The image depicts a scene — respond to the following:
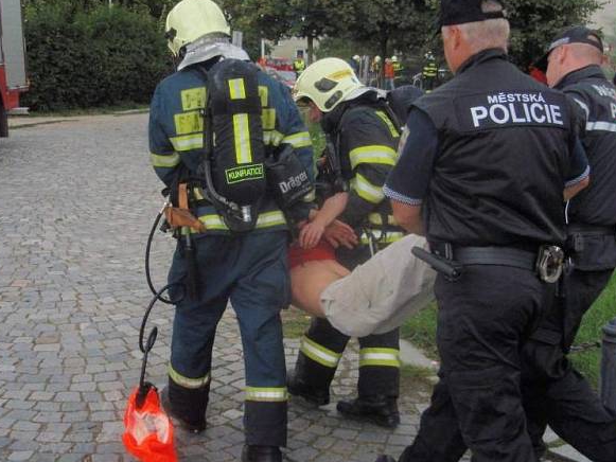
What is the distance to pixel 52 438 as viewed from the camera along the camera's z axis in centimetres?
404

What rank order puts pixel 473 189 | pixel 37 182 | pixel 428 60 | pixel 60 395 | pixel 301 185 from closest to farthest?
pixel 473 189, pixel 301 185, pixel 60 395, pixel 37 182, pixel 428 60

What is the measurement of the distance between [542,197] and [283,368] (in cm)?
145

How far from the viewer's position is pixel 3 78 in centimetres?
1528

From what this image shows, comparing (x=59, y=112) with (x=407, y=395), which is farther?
(x=59, y=112)

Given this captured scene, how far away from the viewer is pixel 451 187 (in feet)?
9.28

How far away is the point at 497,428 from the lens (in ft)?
9.22

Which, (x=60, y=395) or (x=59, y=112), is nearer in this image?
(x=60, y=395)

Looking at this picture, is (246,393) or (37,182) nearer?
(246,393)

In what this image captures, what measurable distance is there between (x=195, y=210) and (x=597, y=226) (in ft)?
5.47

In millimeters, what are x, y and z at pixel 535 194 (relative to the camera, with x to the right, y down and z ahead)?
(736, -118, 2790)

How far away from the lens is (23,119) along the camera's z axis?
862 inches

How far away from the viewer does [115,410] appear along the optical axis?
437 cm

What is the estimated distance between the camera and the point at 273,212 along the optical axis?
3.72 meters

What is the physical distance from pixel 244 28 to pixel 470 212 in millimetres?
16609

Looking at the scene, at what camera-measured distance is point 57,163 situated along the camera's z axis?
13409 millimetres

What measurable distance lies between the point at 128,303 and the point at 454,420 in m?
3.55

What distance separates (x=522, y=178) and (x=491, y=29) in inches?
20.8

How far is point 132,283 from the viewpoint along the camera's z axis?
6650 mm

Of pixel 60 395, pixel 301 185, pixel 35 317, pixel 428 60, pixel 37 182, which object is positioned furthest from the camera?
pixel 428 60

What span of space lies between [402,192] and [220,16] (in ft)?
4.40

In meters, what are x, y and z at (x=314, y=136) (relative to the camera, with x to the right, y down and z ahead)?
(0.11, -1.66, 15.11)

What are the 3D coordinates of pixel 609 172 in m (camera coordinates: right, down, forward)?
(1.22, -0.24, 3.50)
